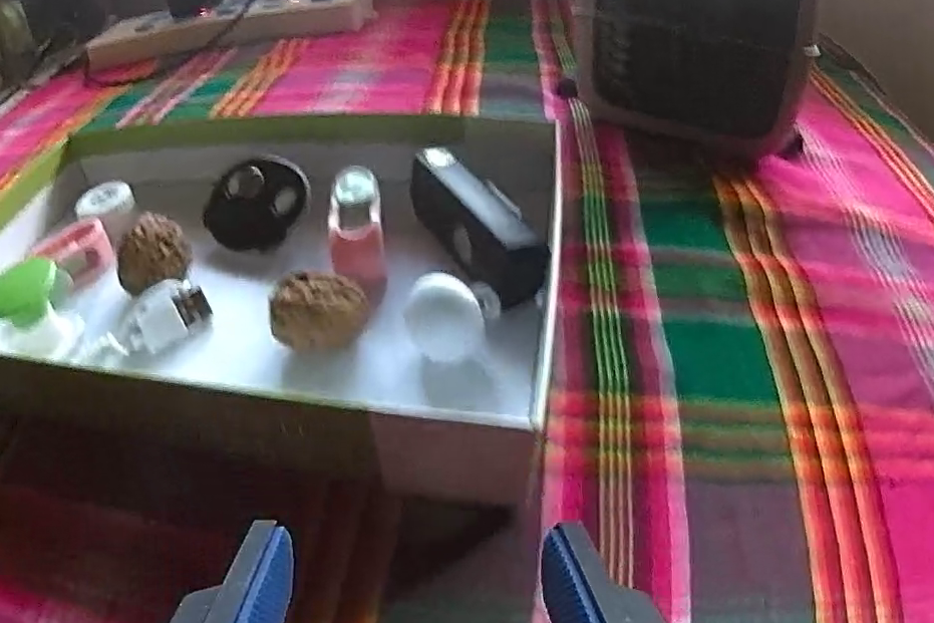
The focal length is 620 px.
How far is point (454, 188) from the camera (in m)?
0.203
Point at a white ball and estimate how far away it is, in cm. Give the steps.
Location: (445, 321)
Endpoints: (427, 274), (461, 360)
Apparent span = √((461 - 427)² + (360 - 274)²) = 92 px
Actual span ≈ 2.7 cm
Distance = focal length · actual span / apparent span = 620 · 2.7 / 92 = 18.2 cm
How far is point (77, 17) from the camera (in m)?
0.530
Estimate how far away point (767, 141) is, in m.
0.244
